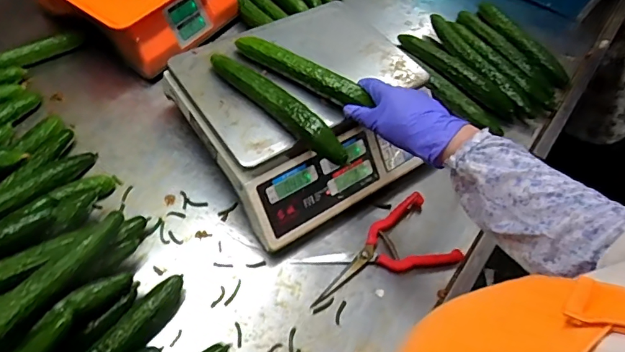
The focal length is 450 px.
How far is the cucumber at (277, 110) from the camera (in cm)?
57.5
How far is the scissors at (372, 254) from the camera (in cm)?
61.0
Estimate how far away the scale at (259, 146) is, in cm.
67.2
